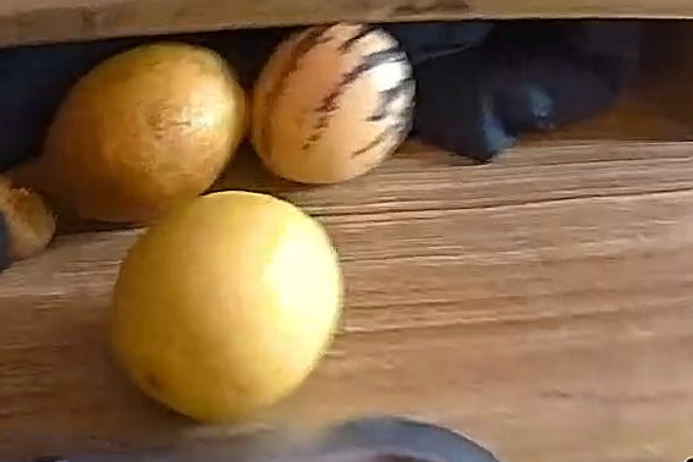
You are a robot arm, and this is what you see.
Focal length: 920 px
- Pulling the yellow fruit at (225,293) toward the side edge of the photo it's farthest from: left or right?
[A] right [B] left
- [A]
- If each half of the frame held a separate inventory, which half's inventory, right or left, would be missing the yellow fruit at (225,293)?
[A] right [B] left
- [A]
